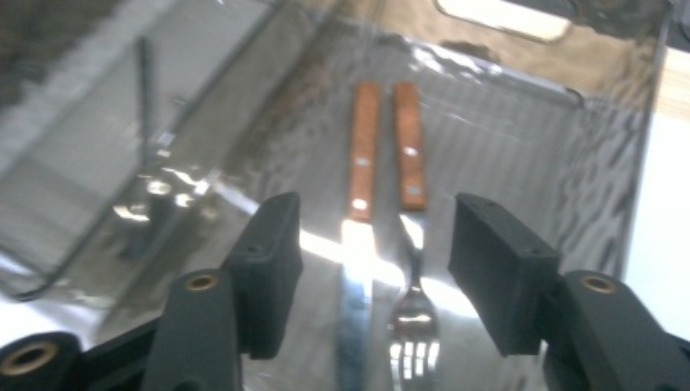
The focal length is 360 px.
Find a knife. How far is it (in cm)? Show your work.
Pixel: (358, 230)
Endpoints: (342, 235), (372, 236)
Apparent size = √((372 - 342)² + (236 - 235)²) = 30 px
Physical size ≈ 1.8 cm
Depth = focal length × physical size / apparent size = 360 × 1.8 / 30 = 21.6 cm
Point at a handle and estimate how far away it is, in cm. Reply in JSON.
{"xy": [409, 118], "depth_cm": 22.7}
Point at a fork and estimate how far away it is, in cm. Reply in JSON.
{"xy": [412, 326], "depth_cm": 18.8}
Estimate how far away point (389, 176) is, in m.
0.225
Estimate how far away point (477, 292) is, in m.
0.088
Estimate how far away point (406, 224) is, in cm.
21.2
